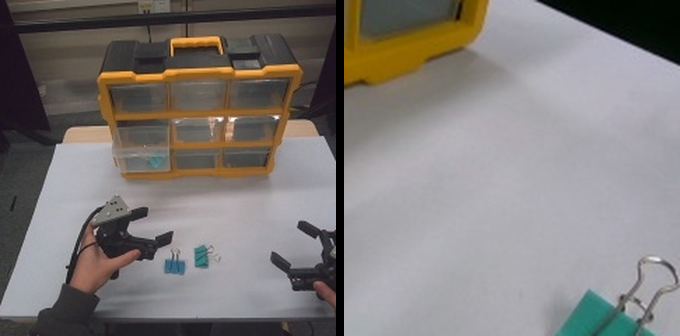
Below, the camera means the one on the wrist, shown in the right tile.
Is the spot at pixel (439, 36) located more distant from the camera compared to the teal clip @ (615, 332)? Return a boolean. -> true
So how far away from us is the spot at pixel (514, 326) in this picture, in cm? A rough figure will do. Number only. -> 21
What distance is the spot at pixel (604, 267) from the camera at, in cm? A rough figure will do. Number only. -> 26
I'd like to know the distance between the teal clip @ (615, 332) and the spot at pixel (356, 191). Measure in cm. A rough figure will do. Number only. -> 15
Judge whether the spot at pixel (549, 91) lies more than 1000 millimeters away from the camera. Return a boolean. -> false
